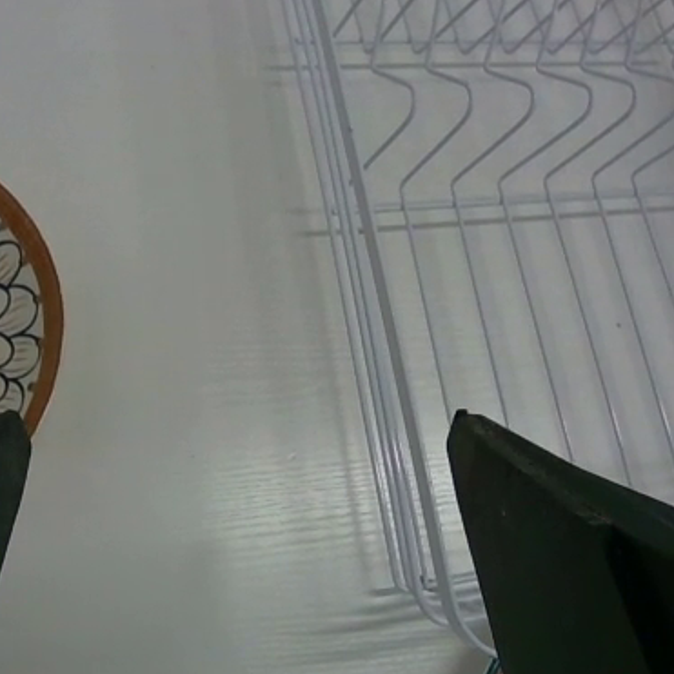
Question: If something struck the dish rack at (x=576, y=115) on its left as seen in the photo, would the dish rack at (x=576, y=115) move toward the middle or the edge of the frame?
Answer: the edge

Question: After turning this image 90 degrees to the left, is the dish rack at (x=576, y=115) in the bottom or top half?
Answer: top

